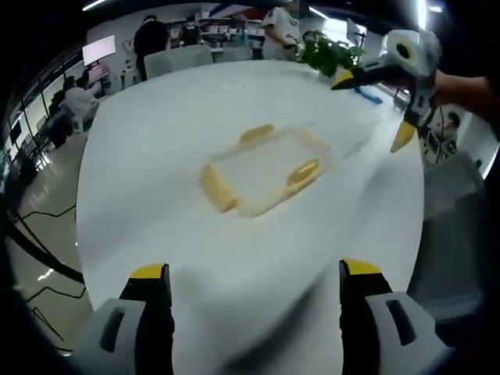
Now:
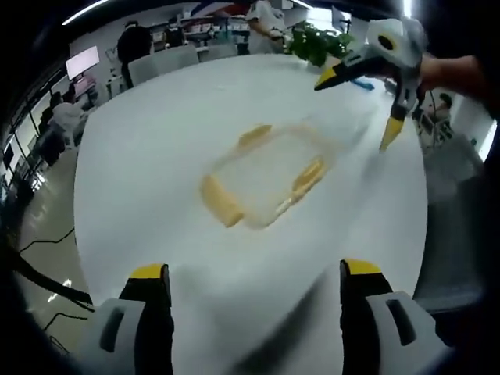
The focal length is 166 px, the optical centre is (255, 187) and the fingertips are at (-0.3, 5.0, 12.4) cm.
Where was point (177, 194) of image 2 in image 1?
[178, 180]
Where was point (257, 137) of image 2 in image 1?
[259, 135]
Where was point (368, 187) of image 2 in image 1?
[365, 192]
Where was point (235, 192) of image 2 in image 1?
[233, 182]
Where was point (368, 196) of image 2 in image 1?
[364, 200]
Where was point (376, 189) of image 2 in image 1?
[373, 195]
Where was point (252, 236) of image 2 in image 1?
[245, 223]
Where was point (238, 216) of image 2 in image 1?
[233, 203]
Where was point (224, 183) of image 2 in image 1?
[223, 173]
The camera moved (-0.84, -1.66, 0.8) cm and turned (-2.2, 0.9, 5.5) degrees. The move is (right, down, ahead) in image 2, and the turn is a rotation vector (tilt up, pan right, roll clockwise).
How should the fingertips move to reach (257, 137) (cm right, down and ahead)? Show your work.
Match in image 1: (259, 135)
Lens distortion: small
With the camera's turn undone = (259, 135) rotated by (2.2, -0.9, -5.5) degrees = (251, 128)
Shift in y = 128 - 137 = -9 px, too small to triangulate
Depth by eye: about 23.2 cm
Right of the camera: about 0.3 cm
Down from the camera: about -7.2 cm
Offset = (right, down, depth) - fingertips = (0.3, -7.2, 23.2) - (-0.3, 5.0, 12.4) = (0.6, -12.2, 10.8) cm
Between the fingers? no
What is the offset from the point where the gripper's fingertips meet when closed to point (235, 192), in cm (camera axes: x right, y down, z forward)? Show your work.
Match in image 1: (233, 182)
Lens distortion: small
With the camera's turn undone = (233, 182) rotated by (2.2, -0.9, -5.5) degrees = (230, 178)
Shift in y = 178 - 192 = -14 px
Pixels from centre = 178 - 187 = -9 px
Depth = (focal length * move down - pixels from centre * move ahead) / shift = (166 * (-1.66) - (-9) * 0.8) / (-14) = (-275.56 - (-7.2)) / (-14) = -268.36 / (-14) = 19.2 cm
Right of the camera: about -2.2 cm
Down from the camera: about 0.7 cm
Offset = (right, down, depth) - fingertips = (-2.2, 0.7, 19.2) - (-0.3, 5.0, 12.4) = (-1.9, -4.3, 6.8) cm
Between the fingers? no
